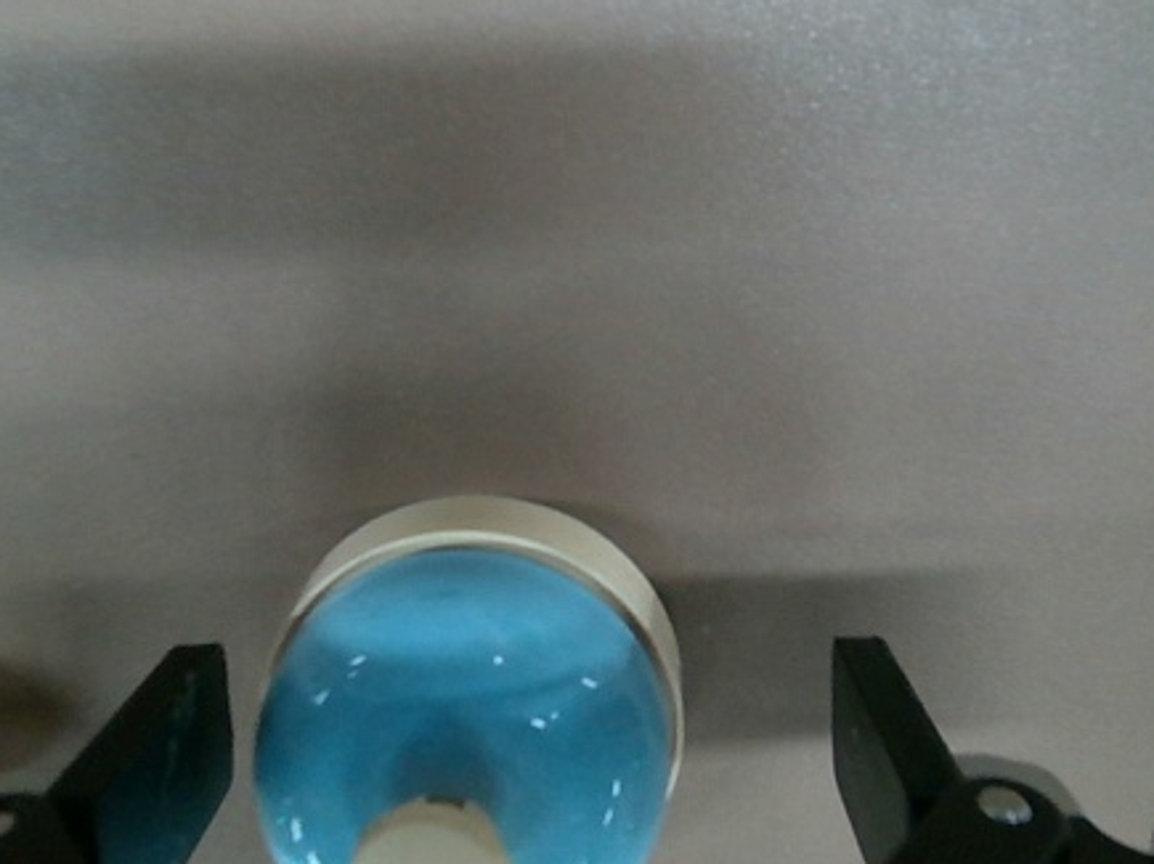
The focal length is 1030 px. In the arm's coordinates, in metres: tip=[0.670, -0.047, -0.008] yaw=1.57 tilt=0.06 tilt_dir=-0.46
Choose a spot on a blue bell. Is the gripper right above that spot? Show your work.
Blue bell: pixel (465, 724)
Where the gripper would land: (530, 661)
Gap right in the picture ≈ -0.005 m
Gap up in the picture ≈ 0.011 m (measured in the arm's xy plane; from this camera angle, the point appears below the landing spot)
Picture right, in the arm's axes = (cos(yaw), sin(yaw)) = (cos(1.57), sin(1.57)) = (0.001, 1.000)
Picture up, in the arm's axes = (-sin(yaw), cos(yaw)) = (-1.000, 0.001)
Move = gap right × picture right + gap up × picture up = -0.005 × (0.001, 1.000) + 0.011 × (-1.000, 0.001) = (-0.011, -0.005) m
Target = tip + move = (0.670, -0.047) + (-0.011, -0.005) = (0.659, -0.052) m
Length of the move = √((-0.011)² + (-0.005)²) = 0.012 m
Lined up (within 0.02 m)? 0.012 < 0.02, so yes
